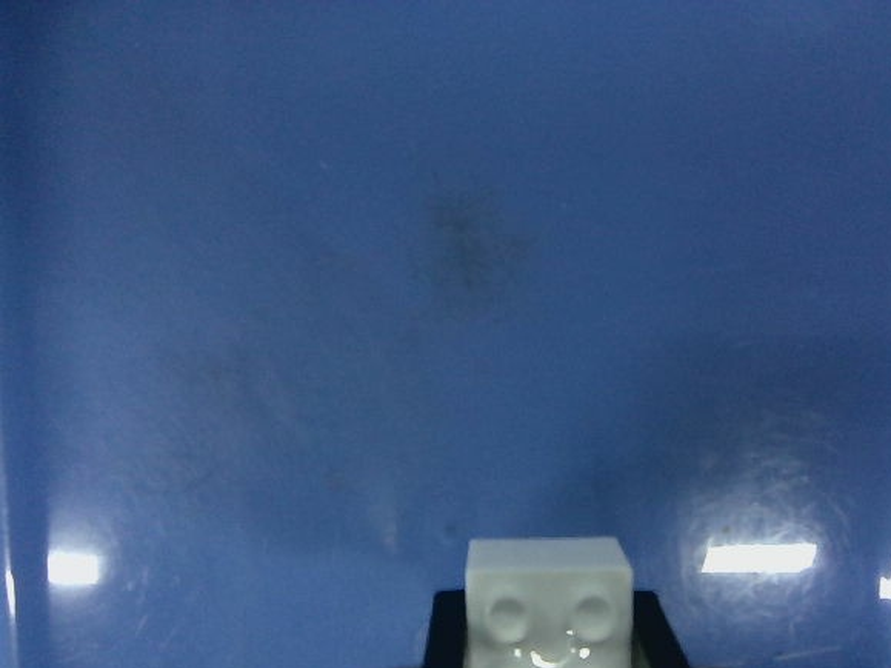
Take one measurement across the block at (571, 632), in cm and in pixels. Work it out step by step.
True size ≈ 2.9 cm
Edge pixels: (468, 632), (630, 632)
Apparent size = 630 - 468 = 162 px
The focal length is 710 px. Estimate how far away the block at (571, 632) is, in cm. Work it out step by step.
Distance = focal length * true size / apparent size = 710 * 2.9 / 162 = 12.7 cm
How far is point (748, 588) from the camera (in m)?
0.173
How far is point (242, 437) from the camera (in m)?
0.173
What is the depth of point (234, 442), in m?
0.173
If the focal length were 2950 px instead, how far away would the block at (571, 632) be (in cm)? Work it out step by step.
Distance = focal length * true size / apparent size = 2950 * 2.9 / 162 = 52.8 cm
